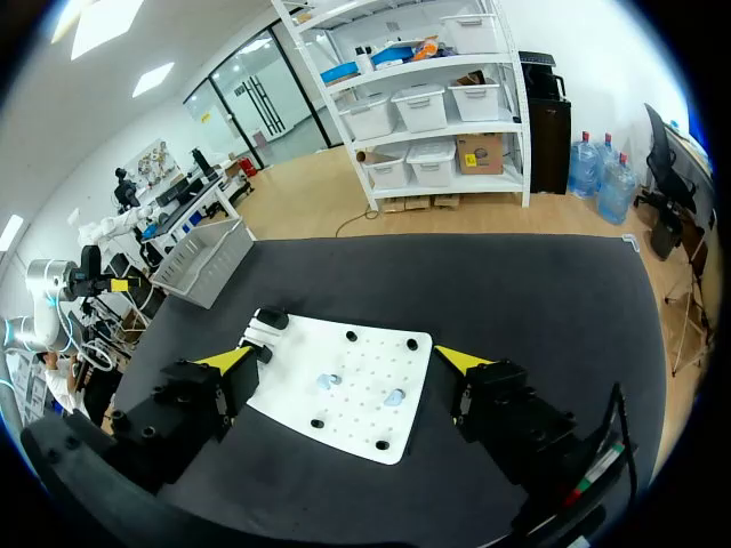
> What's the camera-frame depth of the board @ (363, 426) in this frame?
8.6 inches
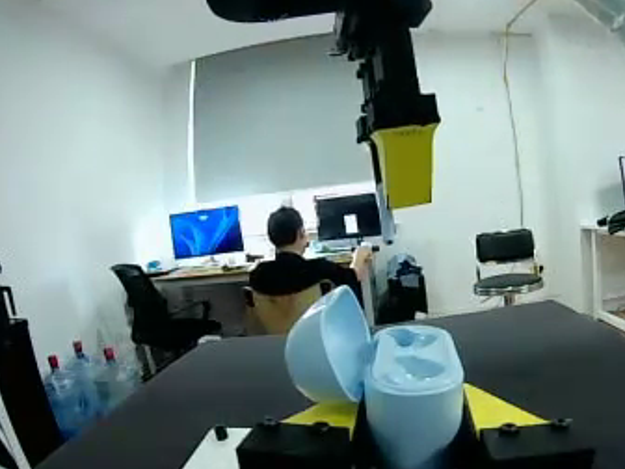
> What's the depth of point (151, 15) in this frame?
89.7 inches
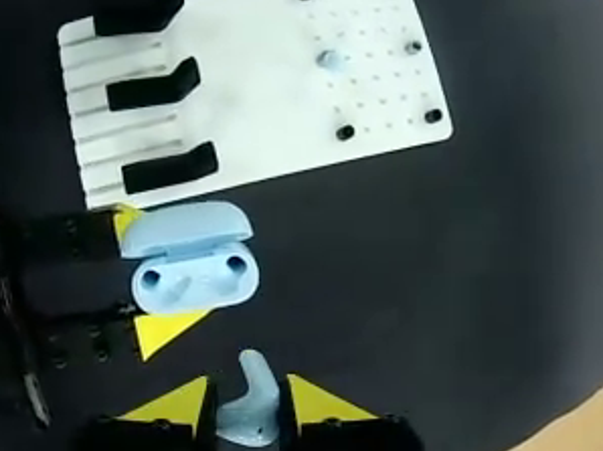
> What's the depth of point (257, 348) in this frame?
12.7 inches
